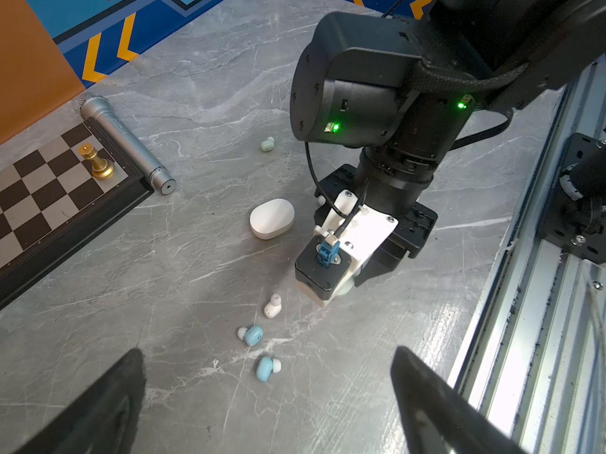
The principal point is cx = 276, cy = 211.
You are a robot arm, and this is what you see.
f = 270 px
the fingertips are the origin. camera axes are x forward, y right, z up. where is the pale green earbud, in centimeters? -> (32.3, -0.1, 14.4)
